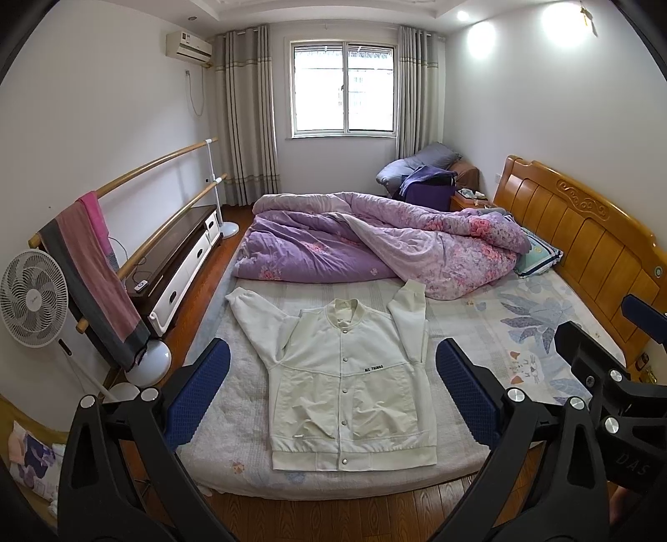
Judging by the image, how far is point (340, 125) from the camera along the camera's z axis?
9.981ft

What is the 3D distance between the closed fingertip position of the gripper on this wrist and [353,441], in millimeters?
642

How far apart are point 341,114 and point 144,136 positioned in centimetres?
244.2

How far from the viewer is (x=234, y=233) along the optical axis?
2.708 meters

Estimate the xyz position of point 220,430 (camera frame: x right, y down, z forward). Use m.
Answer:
(-0.331, 0.475, 0.585)

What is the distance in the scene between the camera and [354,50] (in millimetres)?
2435

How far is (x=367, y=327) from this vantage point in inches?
37.78

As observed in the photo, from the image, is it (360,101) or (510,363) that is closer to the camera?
(510,363)

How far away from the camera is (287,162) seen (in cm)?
313.4

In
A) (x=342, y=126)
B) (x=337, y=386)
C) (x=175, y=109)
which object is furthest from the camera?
(x=342, y=126)

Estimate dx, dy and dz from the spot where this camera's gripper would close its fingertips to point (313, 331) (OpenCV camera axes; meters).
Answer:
(-0.074, 0.204, 0.809)

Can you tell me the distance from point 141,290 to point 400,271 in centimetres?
147.6

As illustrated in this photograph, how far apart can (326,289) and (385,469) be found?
795 millimetres

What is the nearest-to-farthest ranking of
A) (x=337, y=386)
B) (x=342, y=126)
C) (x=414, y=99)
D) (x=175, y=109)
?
(x=337, y=386) < (x=175, y=109) < (x=414, y=99) < (x=342, y=126)

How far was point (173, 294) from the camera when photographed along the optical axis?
60.94 inches

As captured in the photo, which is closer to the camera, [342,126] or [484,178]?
[484,178]

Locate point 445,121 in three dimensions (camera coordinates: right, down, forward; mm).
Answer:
(1542, -2004, 2827)

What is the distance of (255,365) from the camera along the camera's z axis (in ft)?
2.608

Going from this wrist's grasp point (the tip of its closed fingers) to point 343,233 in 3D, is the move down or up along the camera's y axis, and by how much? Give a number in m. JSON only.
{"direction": "up", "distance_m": 0.220}

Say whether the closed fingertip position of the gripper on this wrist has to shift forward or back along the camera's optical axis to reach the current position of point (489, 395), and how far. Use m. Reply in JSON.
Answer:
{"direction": "back", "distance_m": 0.061}

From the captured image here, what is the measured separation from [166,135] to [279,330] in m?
2.185

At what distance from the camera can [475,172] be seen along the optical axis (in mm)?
2306

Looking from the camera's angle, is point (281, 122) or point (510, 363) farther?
point (281, 122)

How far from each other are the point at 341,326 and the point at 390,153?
2.877 metres

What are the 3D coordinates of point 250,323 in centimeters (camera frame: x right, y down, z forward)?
(-32.4, 21.6, 95.1)

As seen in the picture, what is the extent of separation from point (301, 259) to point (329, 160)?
2382 mm

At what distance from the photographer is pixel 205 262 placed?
2248 mm
